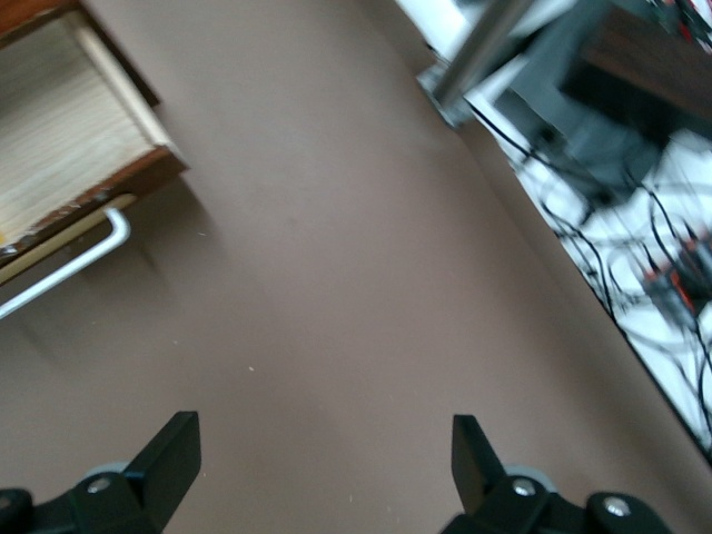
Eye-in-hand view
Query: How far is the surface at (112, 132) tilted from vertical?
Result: 88 degrees
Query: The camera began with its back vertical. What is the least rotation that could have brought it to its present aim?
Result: 83 degrees
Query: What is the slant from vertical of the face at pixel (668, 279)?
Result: 84 degrees
